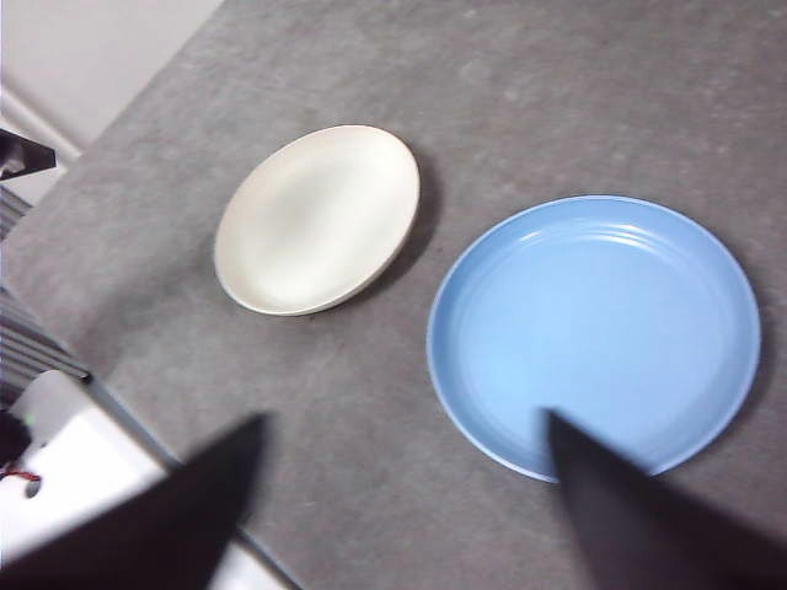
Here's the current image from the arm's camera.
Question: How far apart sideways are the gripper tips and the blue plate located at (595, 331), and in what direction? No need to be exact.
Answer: Around 13 centimetres to the right.

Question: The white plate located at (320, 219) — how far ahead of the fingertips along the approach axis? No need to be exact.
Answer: 40 centimetres along the approach axis.

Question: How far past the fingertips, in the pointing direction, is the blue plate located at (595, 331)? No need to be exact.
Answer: About 23 centimetres.

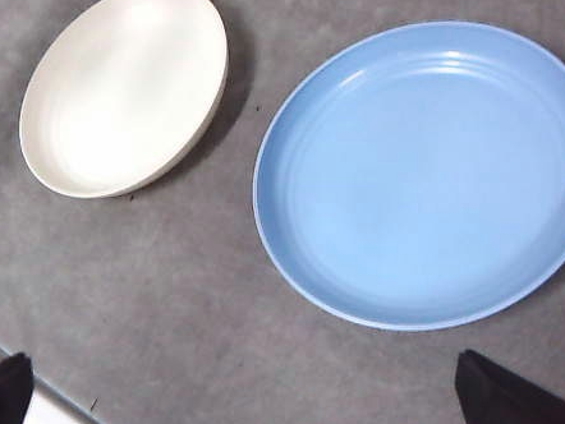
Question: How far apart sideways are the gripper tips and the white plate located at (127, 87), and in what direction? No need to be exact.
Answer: Around 10 centimetres to the left.

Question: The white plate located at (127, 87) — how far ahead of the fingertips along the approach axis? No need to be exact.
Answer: 41 centimetres along the approach axis.

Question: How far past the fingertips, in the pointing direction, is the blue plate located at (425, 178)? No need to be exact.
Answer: About 24 centimetres.

